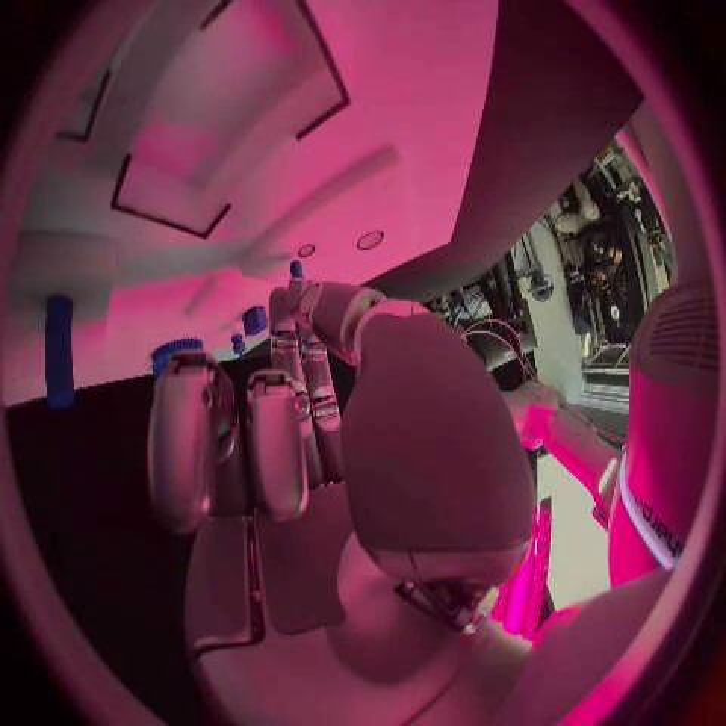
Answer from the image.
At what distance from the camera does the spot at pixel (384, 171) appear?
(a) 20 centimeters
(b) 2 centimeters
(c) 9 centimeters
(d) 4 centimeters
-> c
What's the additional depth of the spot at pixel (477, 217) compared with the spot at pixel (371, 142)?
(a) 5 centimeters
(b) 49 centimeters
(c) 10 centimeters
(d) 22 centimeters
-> c
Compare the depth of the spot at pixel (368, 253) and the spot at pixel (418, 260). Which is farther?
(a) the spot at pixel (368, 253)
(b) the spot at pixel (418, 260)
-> b
